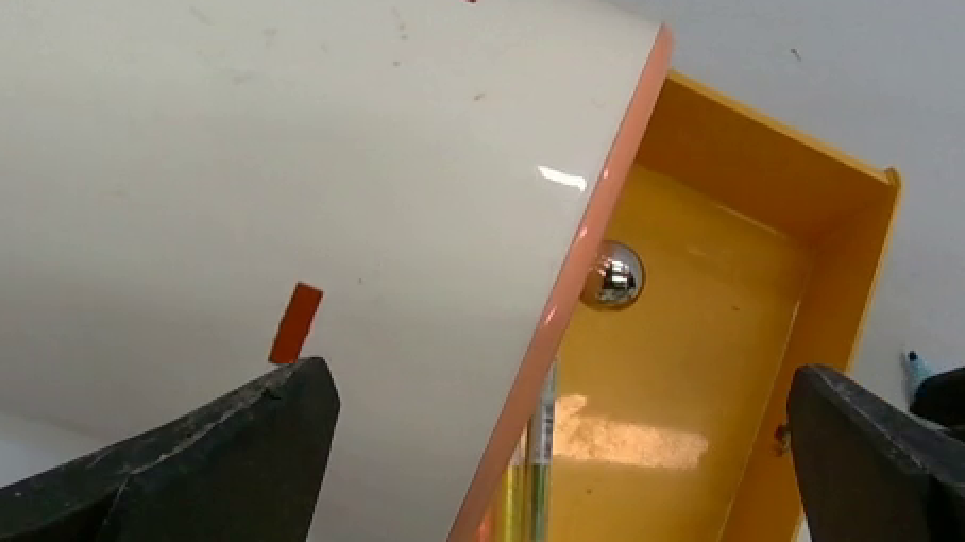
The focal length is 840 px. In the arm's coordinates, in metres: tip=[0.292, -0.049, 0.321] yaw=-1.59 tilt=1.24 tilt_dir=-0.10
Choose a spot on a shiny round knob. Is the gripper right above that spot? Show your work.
Shiny round knob: pixel (615, 283)
Spot straight below the gripper: (506, 441)
Error right in the picture ≈ 0.034 m
Error up in the picture ≈ 0.054 m
Picture right, in the arm's axes = (cos(yaw), sin(yaw)) = (cos(-1.59), sin(-1.59)) = (-0.019, -1.000)
Picture up, in the arm's axes = (-sin(yaw), cos(yaw)) = (1.000, -0.019)
Move = error right × picture right + error up × picture up = 0.034 × (-0.019, -1.000) + 0.054 × (1.000, -0.019) = (0.053, -0.035) m
New position = tip + move = (0.292, -0.049) + (0.053, -0.035) = (0.345, -0.084) m
Length of the move = √(0.053² + (-0.035)²) = 0.064 m
Lined up (within 0.02 m)? 0.064 ≥ 0.02, so no
